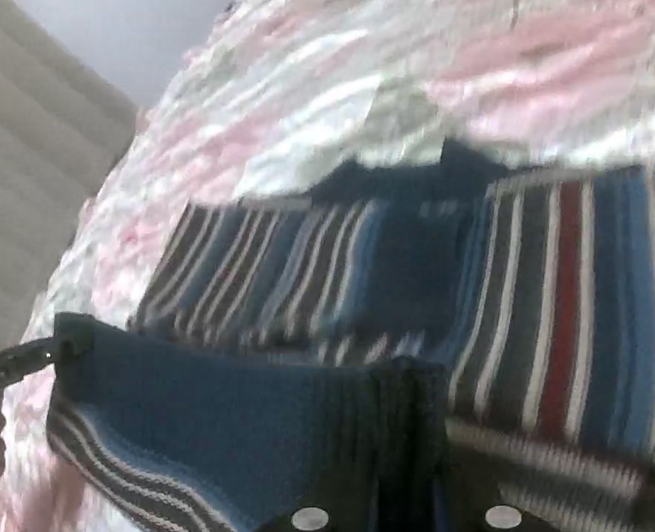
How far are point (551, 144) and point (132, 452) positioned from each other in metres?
0.356

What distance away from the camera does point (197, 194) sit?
1.999ft

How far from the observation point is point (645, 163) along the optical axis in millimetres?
218

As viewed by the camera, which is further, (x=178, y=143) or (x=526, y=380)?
(x=178, y=143)

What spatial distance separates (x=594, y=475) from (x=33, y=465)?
70.0cm

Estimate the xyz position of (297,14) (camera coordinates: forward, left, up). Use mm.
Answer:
(797, 74, 495)

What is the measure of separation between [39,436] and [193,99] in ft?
2.256

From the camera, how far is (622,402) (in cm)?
16.3

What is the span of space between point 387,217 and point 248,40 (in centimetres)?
72.3

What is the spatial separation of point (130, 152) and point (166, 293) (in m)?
0.602

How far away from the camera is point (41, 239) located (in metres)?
1.207

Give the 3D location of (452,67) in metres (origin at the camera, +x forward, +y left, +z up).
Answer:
(0.435, -0.124, 0.212)

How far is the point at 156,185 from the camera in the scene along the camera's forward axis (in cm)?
73.2

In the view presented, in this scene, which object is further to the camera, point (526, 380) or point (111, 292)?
point (111, 292)

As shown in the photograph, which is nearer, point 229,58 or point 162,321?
point 162,321

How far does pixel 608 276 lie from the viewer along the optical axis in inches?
8.06

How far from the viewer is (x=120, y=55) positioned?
4.337 ft

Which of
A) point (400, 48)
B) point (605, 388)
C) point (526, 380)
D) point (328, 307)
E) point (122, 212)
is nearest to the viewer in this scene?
point (605, 388)

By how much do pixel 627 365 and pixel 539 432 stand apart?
53 millimetres

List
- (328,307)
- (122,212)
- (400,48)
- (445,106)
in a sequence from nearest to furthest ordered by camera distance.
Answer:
(328,307)
(445,106)
(400,48)
(122,212)

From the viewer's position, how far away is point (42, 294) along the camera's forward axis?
0.832m

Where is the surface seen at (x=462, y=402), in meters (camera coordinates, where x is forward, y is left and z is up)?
(0.227, -0.071, -0.072)

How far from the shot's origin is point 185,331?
17.02 inches
